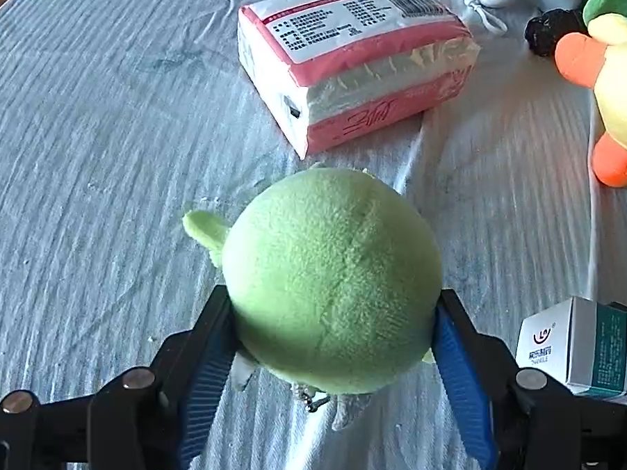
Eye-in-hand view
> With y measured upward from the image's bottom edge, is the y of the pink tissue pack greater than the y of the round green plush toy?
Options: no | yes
yes
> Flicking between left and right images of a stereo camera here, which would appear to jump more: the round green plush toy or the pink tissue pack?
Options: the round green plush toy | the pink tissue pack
the round green plush toy
